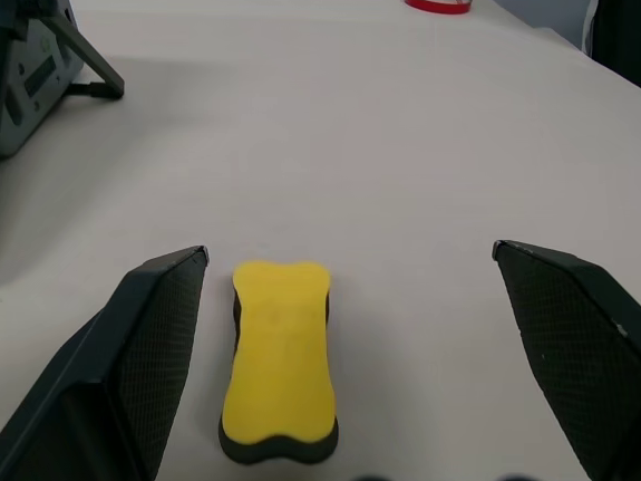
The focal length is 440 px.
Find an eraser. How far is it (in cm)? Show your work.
Location: (282, 359)
Edges: (278, 263), (278, 457)
Size in the image = 457 - 263 = 194 px
True size ≈ 6.9 cm
Distance from the camera = focal length * true size / size in the image = 440 * 6.9 / 194 = 15.6 cm
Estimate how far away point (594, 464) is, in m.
0.07
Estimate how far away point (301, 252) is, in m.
0.21
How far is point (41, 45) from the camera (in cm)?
24.3
